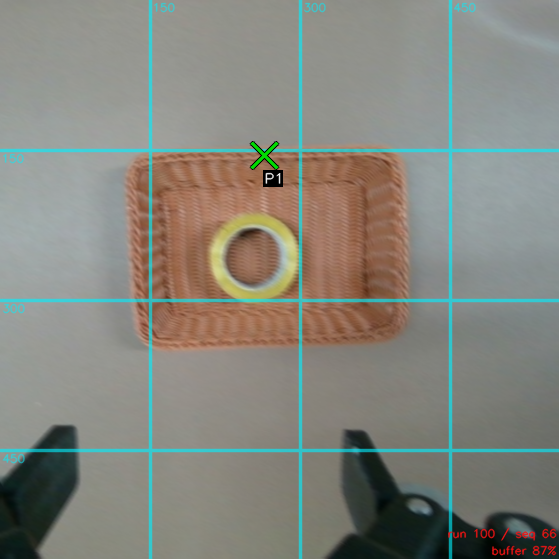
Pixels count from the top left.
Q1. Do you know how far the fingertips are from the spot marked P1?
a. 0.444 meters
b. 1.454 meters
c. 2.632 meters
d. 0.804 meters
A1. a

